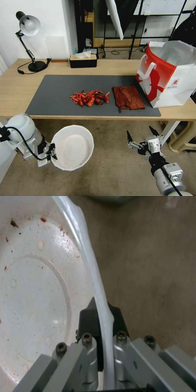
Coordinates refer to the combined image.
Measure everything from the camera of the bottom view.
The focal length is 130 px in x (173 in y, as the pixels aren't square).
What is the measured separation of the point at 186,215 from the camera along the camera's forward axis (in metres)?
0.645

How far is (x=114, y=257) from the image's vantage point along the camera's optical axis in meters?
0.740

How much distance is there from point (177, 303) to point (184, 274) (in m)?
0.111

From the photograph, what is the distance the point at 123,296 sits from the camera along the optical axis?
0.759m

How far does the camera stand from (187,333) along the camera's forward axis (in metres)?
0.706

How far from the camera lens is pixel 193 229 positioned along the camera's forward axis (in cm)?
64.8

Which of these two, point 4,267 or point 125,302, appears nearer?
point 4,267

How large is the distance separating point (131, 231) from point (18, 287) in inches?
25.05

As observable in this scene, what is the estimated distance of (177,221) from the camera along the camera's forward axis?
65.7 centimetres

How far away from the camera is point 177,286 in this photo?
691 millimetres

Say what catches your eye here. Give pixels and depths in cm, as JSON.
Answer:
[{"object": "white container", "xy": [19, 299], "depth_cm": 19.5}]

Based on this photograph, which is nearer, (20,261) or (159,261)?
(20,261)

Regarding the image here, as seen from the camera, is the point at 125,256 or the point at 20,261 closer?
the point at 20,261

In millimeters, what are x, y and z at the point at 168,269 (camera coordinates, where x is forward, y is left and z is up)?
(691, -350, 93)

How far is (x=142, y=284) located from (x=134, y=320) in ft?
0.515

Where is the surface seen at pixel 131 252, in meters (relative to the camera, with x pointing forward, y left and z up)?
(0.719, -0.176, 0.166)

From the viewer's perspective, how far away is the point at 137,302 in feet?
2.448

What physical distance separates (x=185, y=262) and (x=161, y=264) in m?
0.108
